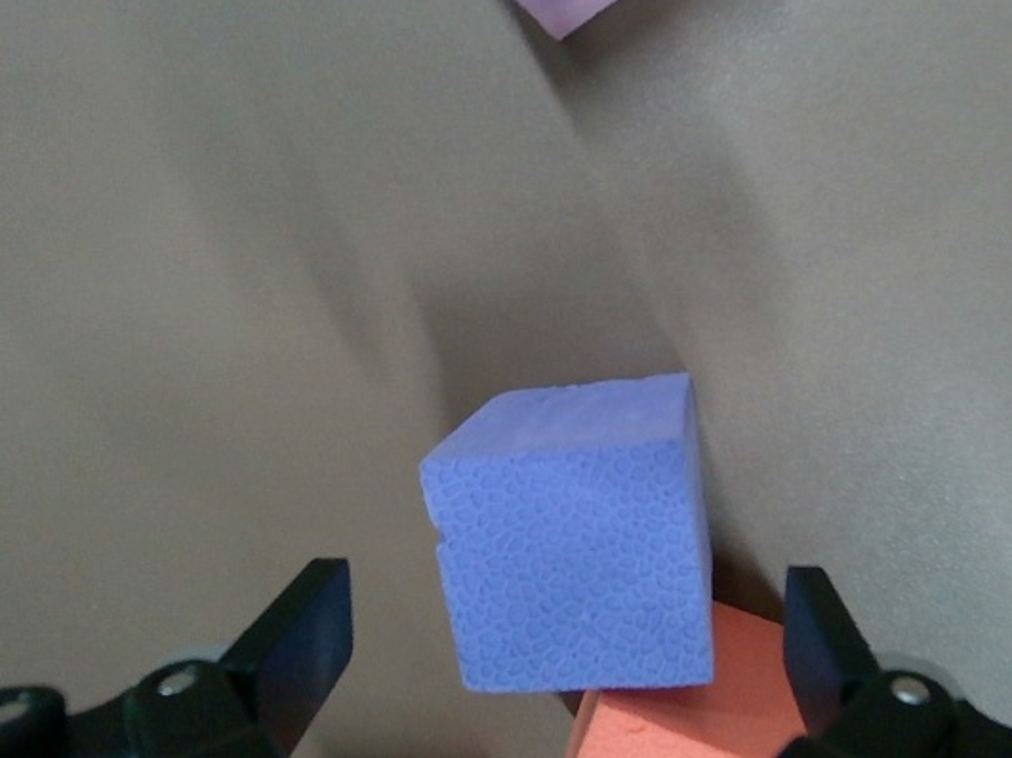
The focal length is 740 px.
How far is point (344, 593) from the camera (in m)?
0.148
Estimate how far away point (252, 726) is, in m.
0.089
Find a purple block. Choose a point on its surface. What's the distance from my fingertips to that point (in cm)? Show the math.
Where the fingertips would meet: pixel (569, 603), depth ≈ 16.4 cm
Purple block: pixel (565, 496), depth ≈ 16.1 cm
Ahead = object depth - fingertip depth = 16.1 - 16.4 = -0.3 cm
Right of the fingertips ≈ -0.1 cm
Down from the fingertips ≈ -2.5 cm
Total distance = sqrt(ahead^2 + right^2 + down^2) = sqrt((-0.3)^2 + (-0.1)^2 + (-2.5)^2) = 2.5 cm
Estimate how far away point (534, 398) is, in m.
0.209
